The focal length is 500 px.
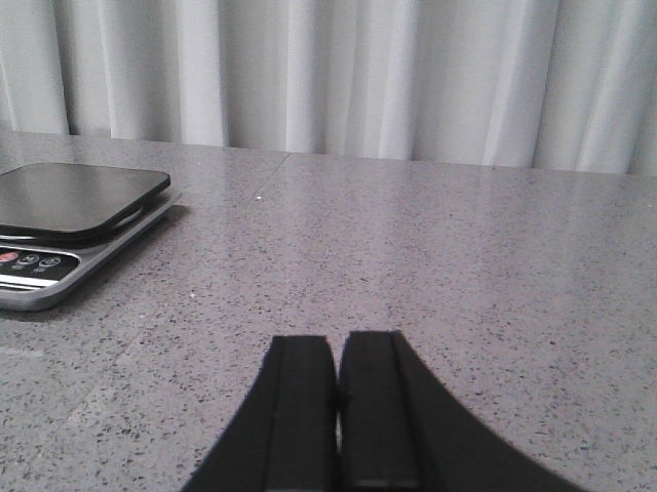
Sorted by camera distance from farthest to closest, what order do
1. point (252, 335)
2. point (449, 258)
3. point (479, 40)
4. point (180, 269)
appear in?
point (479, 40), point (449, 258), point (180, 269), point (252, 335)

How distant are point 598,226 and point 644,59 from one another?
0.276 meters

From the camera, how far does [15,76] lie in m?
0.714

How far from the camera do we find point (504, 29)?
0.630m

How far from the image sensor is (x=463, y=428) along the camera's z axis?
73 millimetres

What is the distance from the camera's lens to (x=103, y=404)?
0.781 feet

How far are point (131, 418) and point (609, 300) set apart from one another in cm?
31.1

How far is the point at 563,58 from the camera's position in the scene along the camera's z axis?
639mm

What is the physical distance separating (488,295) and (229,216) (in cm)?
23.9

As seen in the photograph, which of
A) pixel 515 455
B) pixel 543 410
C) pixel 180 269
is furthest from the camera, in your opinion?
pixel 180 269

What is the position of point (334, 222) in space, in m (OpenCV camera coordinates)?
(0.008, -0.010, 0.465)

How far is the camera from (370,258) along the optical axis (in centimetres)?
39.7

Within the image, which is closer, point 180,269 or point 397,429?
point 397,429

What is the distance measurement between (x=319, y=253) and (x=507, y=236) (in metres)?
0.176

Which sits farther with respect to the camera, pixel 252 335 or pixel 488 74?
pixel 488 74

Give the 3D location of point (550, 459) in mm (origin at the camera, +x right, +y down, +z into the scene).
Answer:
(97, 97, 220)

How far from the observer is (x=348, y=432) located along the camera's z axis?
0.255 ft

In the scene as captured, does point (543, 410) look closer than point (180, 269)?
Yes

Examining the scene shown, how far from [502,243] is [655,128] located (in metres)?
0.376

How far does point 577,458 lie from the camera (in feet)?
0.724

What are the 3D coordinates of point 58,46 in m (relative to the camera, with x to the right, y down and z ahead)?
(-0.371, -0.261, 0.708)

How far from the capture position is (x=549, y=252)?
425 millimetres

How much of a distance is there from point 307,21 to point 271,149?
0.178 metres
